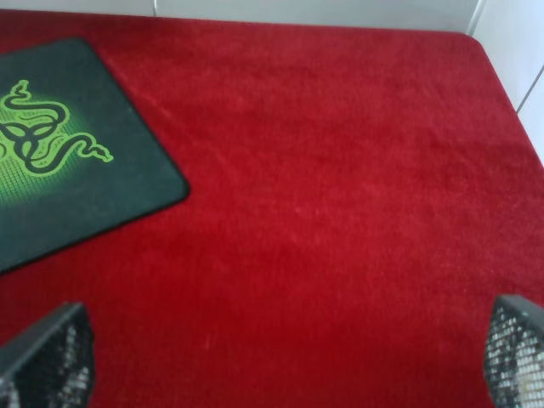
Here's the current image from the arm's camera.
Which of the spot at (39, 154) and the spot at (505, 104) is the camera farther from?
[a] the spot at (505, 104)
[b] the spot at (39, 154)
=> a
Which object has the greater depth, the spot at (473, 353) or the spot at (379, 162)?
[a] the spot at (379, 162)
[b] the spot at (473, 353)
=> a
What is the distance between the camera and the spot at (288, 204)?
[a] 26.4 centimeters
[b] 82.4 centimeters
[c] 15.0 centimeters
[d] 46.7 centimeters
=> d
Does the spot at (278, 308) fall at a range of less than 20 centimeters from the camera?
[a] Yes
[b] No
=> b
Can you measure the spot at (278, 308) to the spot at (288, 204)?
[a] 21.8 centimeters
[b] 10.5 centimeters
=> b
